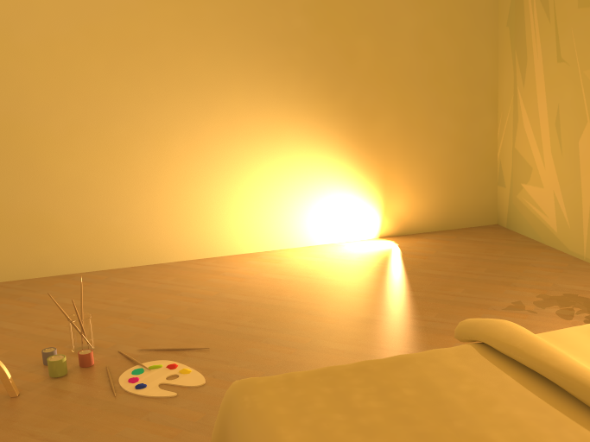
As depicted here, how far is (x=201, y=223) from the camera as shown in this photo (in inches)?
189

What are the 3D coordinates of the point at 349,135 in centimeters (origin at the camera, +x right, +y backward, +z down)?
(35, -492, -55)

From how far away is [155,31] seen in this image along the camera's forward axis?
14.8 ft

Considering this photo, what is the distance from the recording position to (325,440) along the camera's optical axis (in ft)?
5.56

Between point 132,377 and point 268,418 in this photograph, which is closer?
point 268,418

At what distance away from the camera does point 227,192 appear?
480 centimetres

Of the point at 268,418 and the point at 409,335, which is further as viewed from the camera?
the point at 409,335

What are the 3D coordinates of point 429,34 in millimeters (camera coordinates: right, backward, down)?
(870, -4908, -1207)

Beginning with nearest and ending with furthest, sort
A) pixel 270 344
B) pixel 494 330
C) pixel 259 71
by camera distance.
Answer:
1. pixel 494 330
2. pixel 270 344
3. pixel 259 71

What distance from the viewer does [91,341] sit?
11.2ft

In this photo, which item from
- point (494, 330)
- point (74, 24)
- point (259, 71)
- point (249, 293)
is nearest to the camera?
point (494, 330)

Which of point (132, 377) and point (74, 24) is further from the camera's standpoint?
point (74, 24)

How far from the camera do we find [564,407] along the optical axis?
178cm

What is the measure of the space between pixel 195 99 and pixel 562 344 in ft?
9.97

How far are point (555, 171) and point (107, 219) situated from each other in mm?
2706

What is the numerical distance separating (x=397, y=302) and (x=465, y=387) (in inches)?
75.8

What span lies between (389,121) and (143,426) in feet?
9.41

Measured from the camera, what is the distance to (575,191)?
14.3 feet

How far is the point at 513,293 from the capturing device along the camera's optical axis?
12.7ft

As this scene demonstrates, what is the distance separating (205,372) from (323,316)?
771 millimetres

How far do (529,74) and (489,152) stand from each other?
0.67m

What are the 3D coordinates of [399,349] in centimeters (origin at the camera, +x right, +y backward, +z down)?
(45, -325, 55)

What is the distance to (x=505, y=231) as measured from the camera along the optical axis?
5.09 metres
